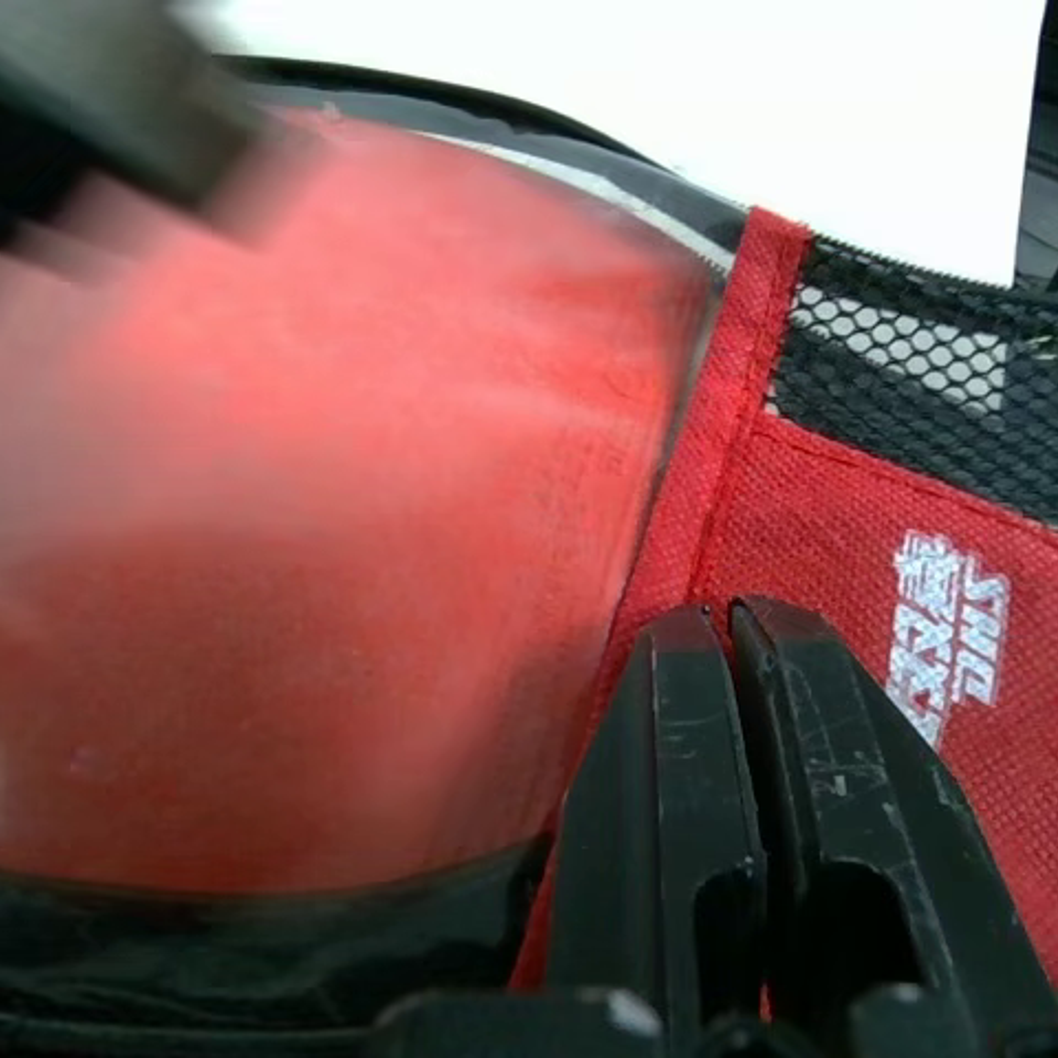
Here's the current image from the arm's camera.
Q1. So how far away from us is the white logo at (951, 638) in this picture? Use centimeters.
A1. roughly 11.3 cm

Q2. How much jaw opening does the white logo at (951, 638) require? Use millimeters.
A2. roughly 15 mm

